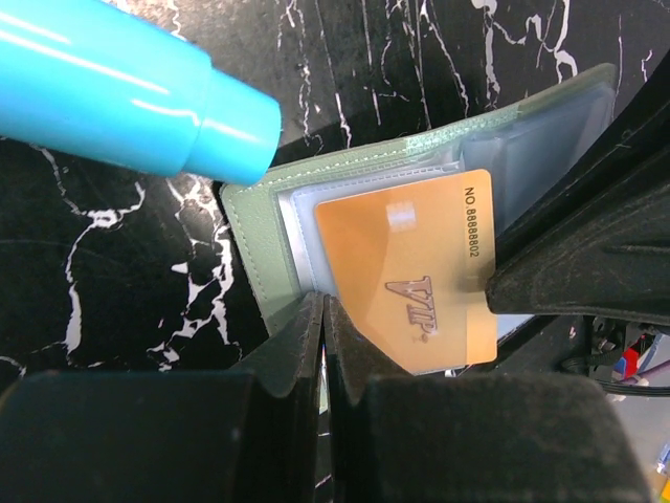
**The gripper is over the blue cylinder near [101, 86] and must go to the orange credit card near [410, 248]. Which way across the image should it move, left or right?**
right

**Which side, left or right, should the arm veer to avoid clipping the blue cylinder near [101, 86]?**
right

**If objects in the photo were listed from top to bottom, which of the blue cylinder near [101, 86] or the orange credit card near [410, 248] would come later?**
the orange credit card

